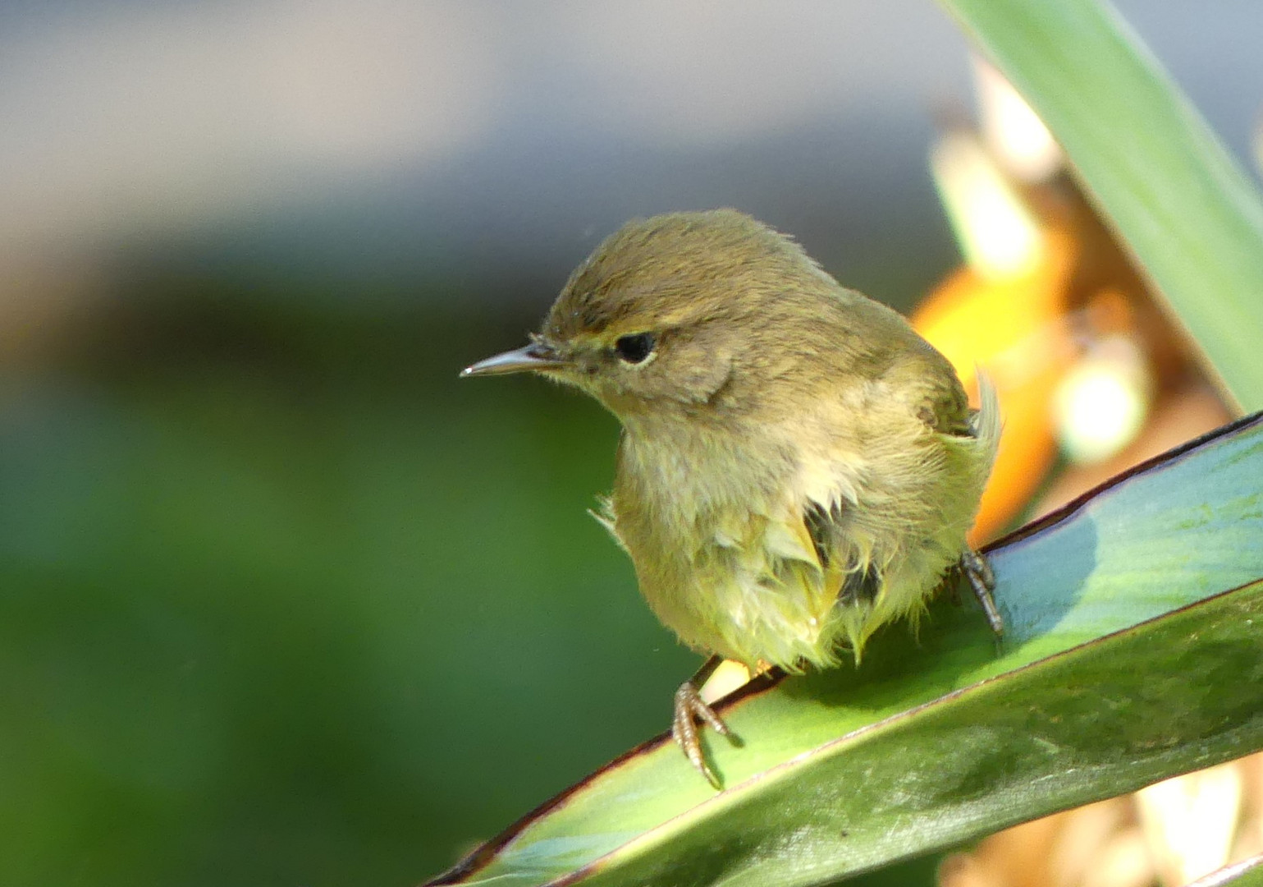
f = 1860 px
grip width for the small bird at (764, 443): 44 millimeters.
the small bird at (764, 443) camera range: 227 millimeters.
